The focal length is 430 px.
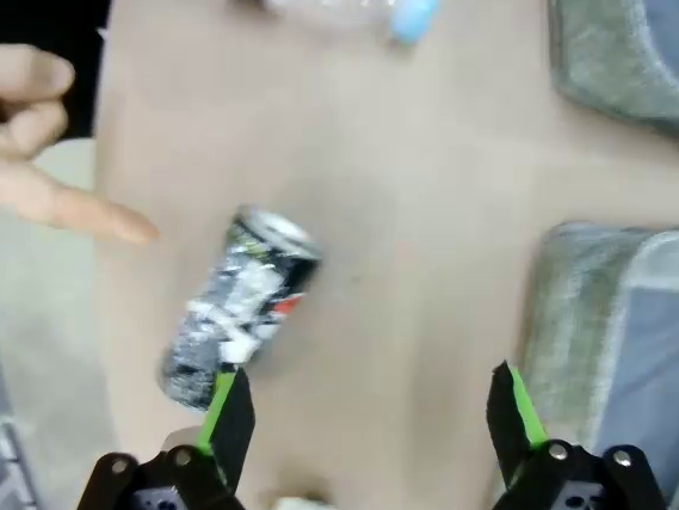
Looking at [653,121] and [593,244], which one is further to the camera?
[653,121]

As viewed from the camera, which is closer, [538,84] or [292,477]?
[538,84]

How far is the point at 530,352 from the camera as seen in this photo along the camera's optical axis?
0.242m

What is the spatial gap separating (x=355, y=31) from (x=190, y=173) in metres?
0.126

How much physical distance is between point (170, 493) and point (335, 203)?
0.183 m

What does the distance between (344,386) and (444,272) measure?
92mm

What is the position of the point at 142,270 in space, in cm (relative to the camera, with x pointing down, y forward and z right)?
(0.9, 25.2, -12.3)

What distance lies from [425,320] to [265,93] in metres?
0.161

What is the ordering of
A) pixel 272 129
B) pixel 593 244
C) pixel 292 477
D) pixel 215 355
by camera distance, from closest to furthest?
1. pixel 593 244
2. pixel 215 355
3. pixel 272 129
4. pixel 292 477

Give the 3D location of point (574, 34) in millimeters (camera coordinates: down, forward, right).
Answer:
(-126, 198, 132)

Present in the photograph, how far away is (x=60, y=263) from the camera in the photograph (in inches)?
47.32

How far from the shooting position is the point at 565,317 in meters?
0.204

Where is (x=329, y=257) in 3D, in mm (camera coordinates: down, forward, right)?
(1, 247, -5)

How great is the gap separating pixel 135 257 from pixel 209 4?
16.3 cm

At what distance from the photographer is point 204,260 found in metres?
0.249

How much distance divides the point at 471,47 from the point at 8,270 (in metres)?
1.603

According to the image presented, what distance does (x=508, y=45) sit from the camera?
22.6 centimetres

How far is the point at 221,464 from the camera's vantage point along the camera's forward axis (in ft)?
0.333

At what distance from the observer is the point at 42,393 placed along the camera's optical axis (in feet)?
4.206

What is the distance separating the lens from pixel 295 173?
0.241 metres

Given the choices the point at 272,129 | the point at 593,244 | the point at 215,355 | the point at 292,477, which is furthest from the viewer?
the point at 292,477

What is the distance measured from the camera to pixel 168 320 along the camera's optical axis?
25.6 centimetres

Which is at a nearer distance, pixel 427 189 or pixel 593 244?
pixel 593 244
